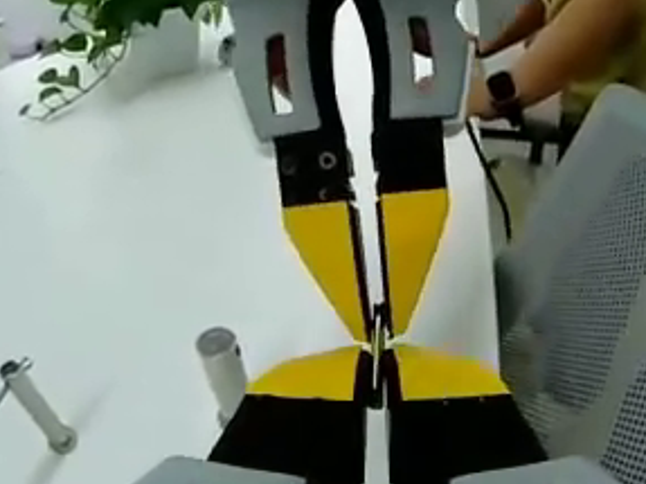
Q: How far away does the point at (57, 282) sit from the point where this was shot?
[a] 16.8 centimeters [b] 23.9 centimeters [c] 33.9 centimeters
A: [c]
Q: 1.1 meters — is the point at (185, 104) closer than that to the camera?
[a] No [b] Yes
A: [b]
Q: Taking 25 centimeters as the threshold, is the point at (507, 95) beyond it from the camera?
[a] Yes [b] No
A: [a]
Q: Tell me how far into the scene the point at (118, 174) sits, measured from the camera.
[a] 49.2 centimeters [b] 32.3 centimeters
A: [a]
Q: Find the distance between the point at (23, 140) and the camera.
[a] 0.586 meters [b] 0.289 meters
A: [a]
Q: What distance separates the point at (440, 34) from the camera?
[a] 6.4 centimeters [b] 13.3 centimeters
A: [b]
